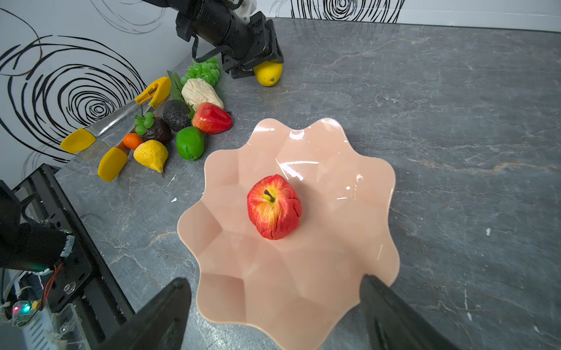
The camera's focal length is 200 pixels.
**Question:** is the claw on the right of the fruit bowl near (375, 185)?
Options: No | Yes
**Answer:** No

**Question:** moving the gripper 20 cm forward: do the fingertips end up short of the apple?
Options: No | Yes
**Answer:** No

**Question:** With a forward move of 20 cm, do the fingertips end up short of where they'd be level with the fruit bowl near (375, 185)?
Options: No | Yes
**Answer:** No

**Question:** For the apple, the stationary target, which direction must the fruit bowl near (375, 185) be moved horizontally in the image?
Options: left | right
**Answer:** left

